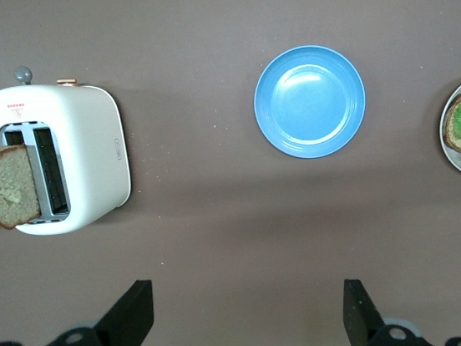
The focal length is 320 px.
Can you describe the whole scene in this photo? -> A white toaster with a slice of bread sits on the left of a plain grey-brown surface, and a round blue plate lies towards the upper right. At the right edge, part of a pale plate holds bread with something green on it. Two dark gripper fingers reach in from the bottom.
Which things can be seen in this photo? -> A toaster, two plates, slices of bread and two dark gripper fingers are in view.
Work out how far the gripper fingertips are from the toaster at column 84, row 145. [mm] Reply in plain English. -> The separation between the fingertips and the toaster at column 84, row 145 measures 424 mm.
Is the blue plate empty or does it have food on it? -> The blue plate is empty.
